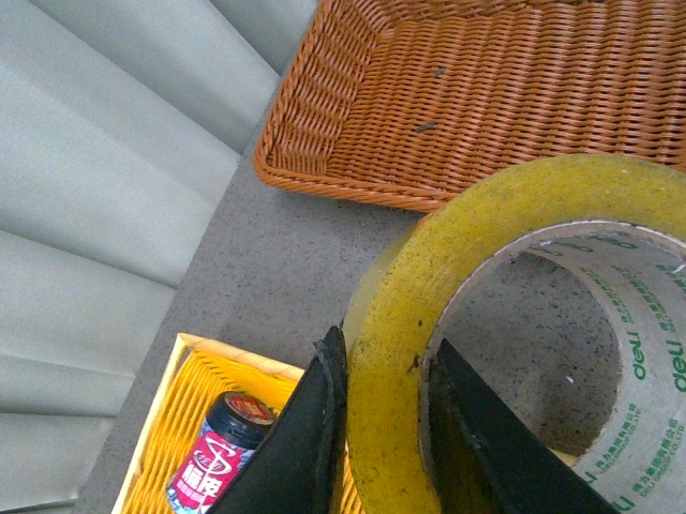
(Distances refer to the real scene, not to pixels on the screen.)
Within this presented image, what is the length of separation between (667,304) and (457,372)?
6.9 centimetres

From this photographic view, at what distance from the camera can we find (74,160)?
1.165ft

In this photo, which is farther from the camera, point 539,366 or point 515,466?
point 539,366

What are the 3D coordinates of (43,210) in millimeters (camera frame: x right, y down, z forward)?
(-249, -44, 352)

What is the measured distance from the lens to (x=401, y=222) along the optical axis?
33.7 cm

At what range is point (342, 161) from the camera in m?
0.380

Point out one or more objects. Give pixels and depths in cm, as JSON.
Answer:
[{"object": "small jar", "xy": [215, 462], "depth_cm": 28.2}]

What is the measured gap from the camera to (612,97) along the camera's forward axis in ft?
0.906

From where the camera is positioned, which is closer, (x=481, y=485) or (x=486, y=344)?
(x=481, y=485)

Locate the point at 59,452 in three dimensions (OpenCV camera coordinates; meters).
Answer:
(-0.261, 0.174, 0.390)

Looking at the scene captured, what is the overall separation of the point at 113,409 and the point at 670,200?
0.488 m

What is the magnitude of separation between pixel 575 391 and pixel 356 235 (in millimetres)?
193

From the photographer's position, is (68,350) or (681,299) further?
(68,350)

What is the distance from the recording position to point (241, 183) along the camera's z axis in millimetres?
466

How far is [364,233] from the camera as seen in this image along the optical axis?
352 mm

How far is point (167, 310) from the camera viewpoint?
17.82 inches

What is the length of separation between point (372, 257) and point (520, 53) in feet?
0.634

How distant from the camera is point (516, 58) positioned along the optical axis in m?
0.325
